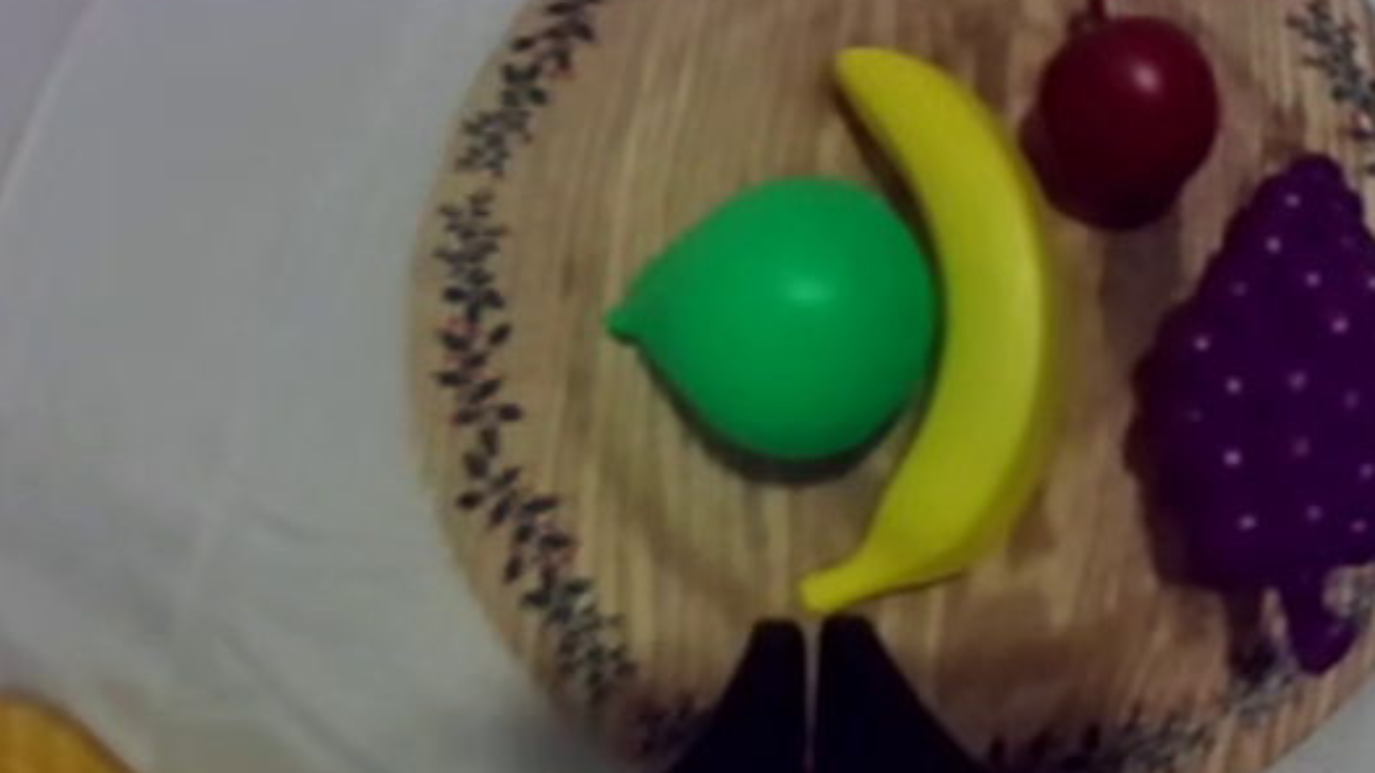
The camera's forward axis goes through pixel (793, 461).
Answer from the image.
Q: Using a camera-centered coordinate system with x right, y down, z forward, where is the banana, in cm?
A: (4.5, 0.1, 25.1)
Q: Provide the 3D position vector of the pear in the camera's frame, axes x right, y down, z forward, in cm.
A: (-0.3, -3.3, 23.3)
